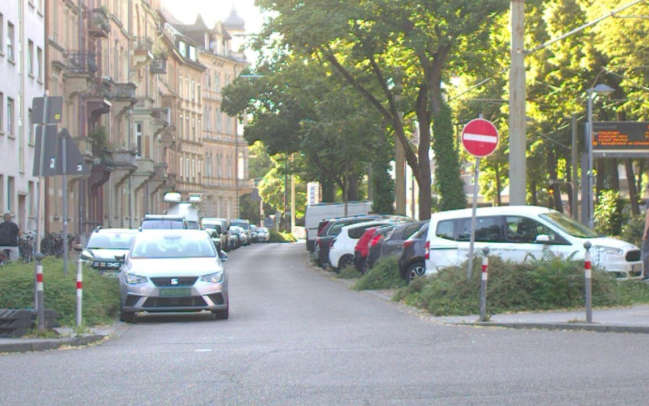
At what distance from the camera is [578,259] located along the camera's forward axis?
28.8m

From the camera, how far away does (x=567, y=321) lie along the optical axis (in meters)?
25.6

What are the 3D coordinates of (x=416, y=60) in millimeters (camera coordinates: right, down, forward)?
(2982, -4548, 62611)

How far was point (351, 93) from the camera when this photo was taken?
239ft

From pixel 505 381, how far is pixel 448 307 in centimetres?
1304

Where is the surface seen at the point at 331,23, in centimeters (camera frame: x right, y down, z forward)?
(17, -457, 4969)

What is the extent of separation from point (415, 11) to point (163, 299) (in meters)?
22.9

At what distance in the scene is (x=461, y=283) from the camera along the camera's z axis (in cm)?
3040

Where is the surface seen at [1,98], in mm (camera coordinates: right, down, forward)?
(-10433, -3344, 62321)

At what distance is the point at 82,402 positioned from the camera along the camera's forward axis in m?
15.0

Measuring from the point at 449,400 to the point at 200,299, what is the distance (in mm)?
15799

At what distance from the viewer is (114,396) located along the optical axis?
15441mm

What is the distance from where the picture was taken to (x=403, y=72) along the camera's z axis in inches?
2444

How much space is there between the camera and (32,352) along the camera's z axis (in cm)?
2187

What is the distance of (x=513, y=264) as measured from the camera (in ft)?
98.3

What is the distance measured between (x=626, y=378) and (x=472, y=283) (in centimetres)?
1317

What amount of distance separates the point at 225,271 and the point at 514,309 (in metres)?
4.68
